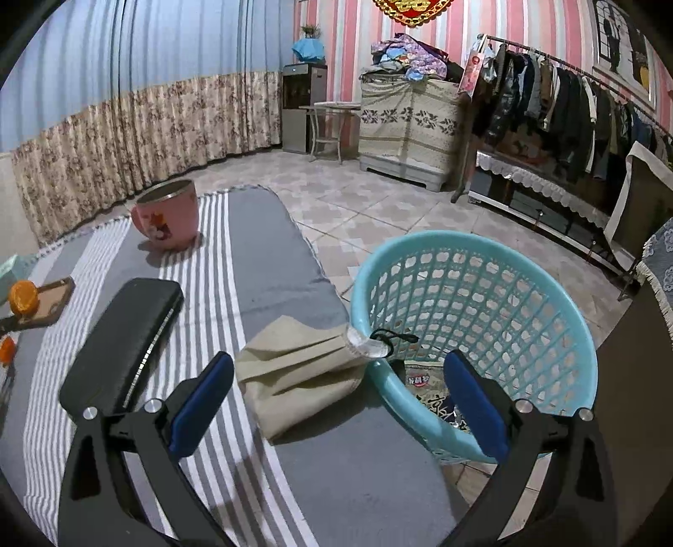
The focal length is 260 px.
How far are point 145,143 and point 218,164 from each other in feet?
2.741

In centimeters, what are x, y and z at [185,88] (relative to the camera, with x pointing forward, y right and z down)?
(155.6, -136.6, -168.6)

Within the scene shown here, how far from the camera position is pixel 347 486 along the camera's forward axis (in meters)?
0.103

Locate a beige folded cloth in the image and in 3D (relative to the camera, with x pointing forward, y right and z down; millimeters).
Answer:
(299, 370), at (133, -21, 51)

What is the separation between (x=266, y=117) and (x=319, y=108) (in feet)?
2.245

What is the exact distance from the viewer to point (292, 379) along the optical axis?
13.3 cm

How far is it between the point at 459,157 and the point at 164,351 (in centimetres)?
214.8

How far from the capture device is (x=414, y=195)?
5.604 feet

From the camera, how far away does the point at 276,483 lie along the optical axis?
0.102 metres

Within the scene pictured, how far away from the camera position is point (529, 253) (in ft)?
4.016

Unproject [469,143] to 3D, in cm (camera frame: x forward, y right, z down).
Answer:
(161.0, 100.9, -101.7)

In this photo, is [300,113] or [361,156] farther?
[300,113]

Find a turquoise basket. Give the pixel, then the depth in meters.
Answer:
[475, 320], 0.316 meters

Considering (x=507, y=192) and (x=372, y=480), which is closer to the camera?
(x=372, y=480)

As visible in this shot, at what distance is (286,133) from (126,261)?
108.52 inches

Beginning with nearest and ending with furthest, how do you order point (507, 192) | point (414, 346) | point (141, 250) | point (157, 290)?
point (157, 290)
point (141, 250)
point (414, 346)
point (507, 192)

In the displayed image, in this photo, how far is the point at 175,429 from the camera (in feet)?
0.178

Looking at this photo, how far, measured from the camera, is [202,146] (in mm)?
2054

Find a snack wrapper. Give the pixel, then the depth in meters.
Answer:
(433, 400), 0.271 meters

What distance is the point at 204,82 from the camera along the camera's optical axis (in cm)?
165.8
